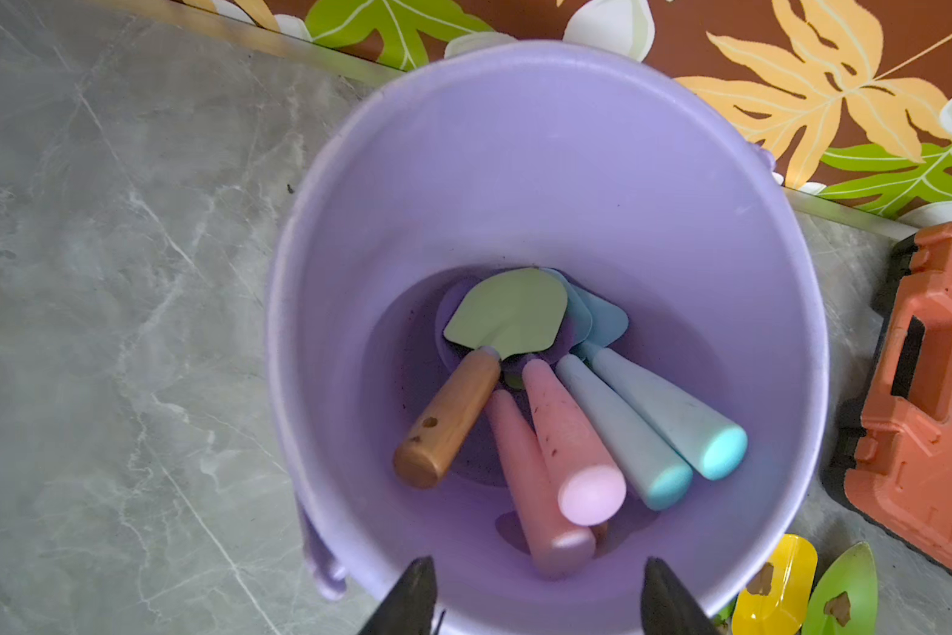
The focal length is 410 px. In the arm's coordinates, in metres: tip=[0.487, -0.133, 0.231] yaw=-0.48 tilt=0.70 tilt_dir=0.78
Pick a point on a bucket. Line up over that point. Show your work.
Bucket: pixel (335, 247)
Spot straight below the gripper: (464, 486)
Offset right in the image: about -0.061 m
Offset up in the image: about 0.093 m
Image right, in the arm's axes = (cos(yaw), sin(yaw)) = (cos(-0.48), sin(-0.48)) = (0.887, -0.462)
Image up, in the arm's axes = (-sin(yaw), cos(yaw)) = (0.462, 0.887)
Move = offset right * image right + offset up * image up = -0.061 * (0.887, -0.462) + 0.093 * (0.462, 0.887) = (-0.011, 0.111) m
New position = tip + move = (0.487, -0.133) + (-0.011, 0.111) = (0.476, -0.022) m
Length of the move = sqrt((-0.011)^2 + 0.111^2) = 0.112 m
Already lined up (within 0.02 m)? 0.112 >= 0.02, so no
